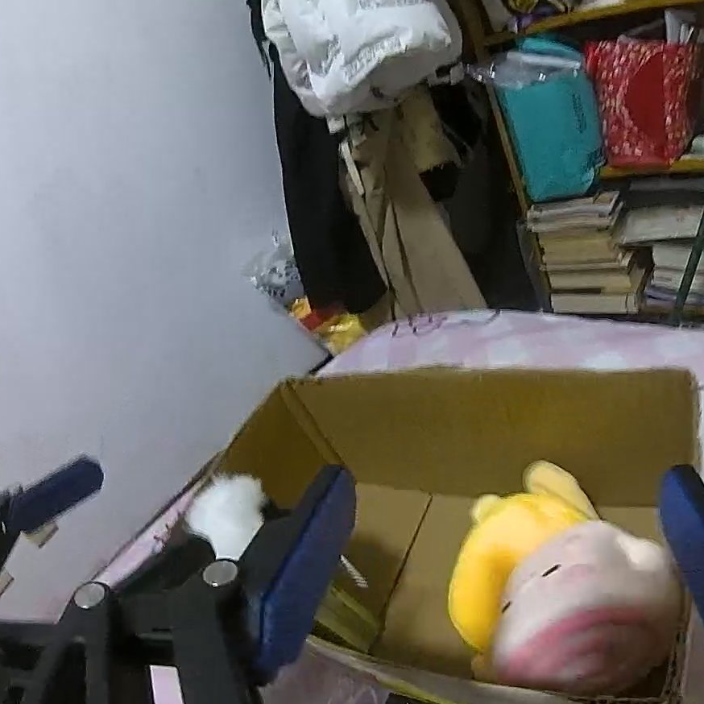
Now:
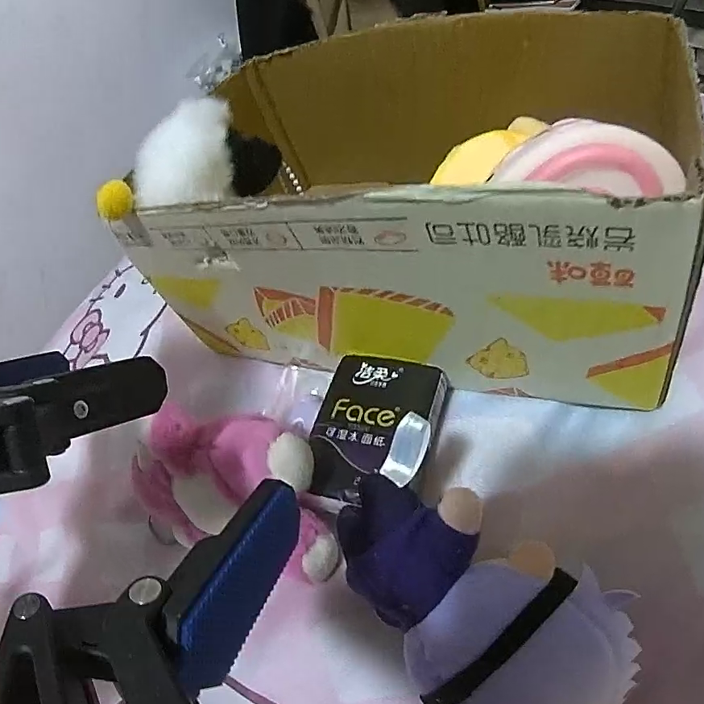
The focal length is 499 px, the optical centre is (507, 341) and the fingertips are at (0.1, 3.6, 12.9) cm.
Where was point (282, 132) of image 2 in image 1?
[324, 441]
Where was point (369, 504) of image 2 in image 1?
out of view
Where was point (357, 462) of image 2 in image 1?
out of view
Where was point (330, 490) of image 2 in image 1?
out of view
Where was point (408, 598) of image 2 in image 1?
out of view
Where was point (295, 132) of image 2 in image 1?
[335, 441]
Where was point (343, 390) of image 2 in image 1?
out of view
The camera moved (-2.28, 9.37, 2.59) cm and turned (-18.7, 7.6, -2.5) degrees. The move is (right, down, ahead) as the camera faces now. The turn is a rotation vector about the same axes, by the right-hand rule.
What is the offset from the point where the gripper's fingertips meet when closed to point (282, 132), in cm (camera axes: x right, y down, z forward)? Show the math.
In image 1: (324, 441)
Lens distortion: too large to triangulate
Estimated depth ≈ 27.5 cm
Right of the camera ≈ -14.4 cm
Down from the camera ≈ -13.4 cm
From the fingertips = (right, down, depth) − fingertips = (-14.4, -13.4, 27.5) − (0.1, 3.6, 12.9) = (-14.5, -17.0, 14.6) cm
Is that point where the fingertips would close? no
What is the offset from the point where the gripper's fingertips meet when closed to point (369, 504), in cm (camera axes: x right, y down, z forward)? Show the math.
In image 1: out of view, so can't triangulate
Estimated depth ≈ 14.1 cm
Right of the camera ≈ -4.2 cm
Down from the camera ≈ 4.9 cm
From the fingertips = (right, down, depth) − fingertips = (-4.2, 4.9, 14.1) − (0.1, 3.6, 12.9) = (-4.3, 1.3, 1.2) cm
Is that point where the fingertips would close? maybe
